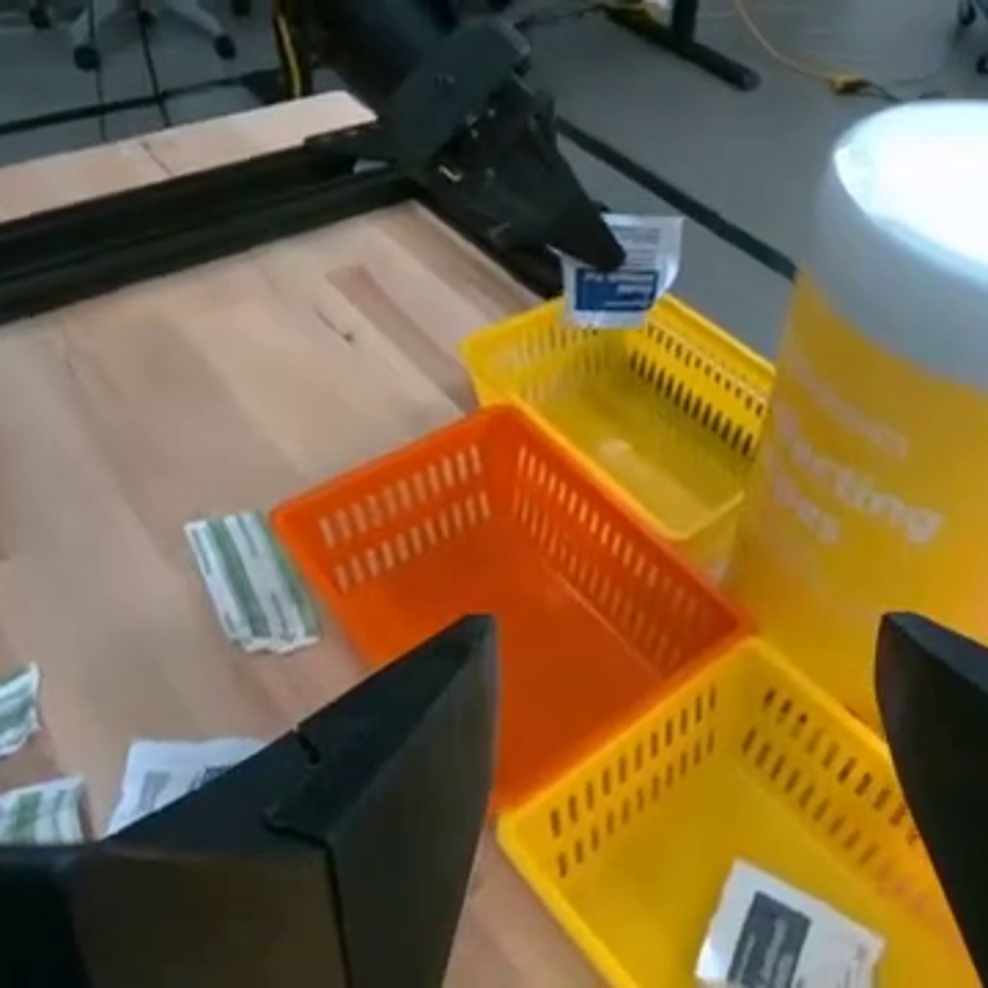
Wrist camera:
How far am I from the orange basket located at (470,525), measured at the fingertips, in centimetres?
30.3 cm
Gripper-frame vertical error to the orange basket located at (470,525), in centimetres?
down by 9.9 cm
